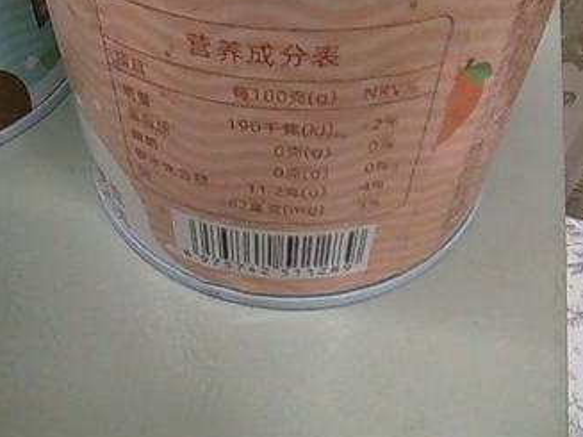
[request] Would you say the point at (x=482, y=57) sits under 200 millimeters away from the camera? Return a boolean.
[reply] True
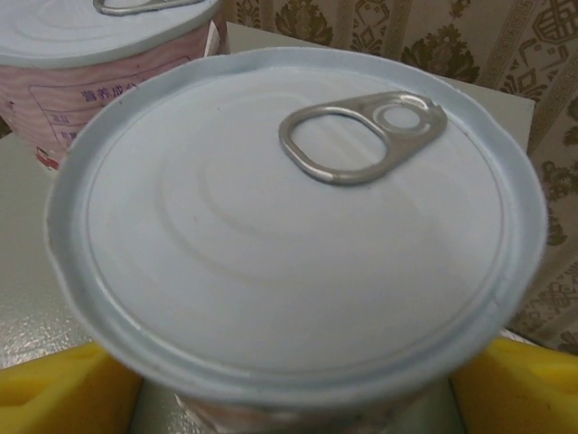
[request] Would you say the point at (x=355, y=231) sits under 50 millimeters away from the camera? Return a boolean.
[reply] False
